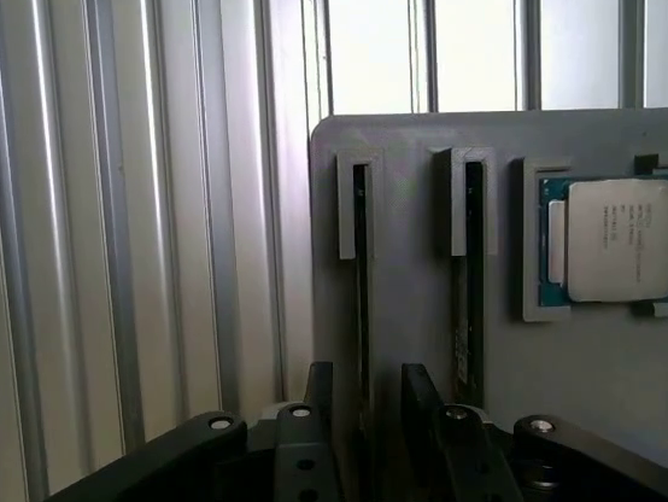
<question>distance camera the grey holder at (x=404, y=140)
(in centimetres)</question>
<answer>about 17.3 centimetres</answer>
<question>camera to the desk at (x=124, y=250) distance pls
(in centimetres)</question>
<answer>about 18.5 centimetres</answer>
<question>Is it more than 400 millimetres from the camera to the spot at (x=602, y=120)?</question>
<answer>no</answer>
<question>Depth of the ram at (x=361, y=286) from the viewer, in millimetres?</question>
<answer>about 169 millimetres</answer>
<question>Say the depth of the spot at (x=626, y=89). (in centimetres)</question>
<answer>about 18.2 centimetres</answer>
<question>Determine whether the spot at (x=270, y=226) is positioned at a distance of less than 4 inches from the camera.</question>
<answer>no</answer>
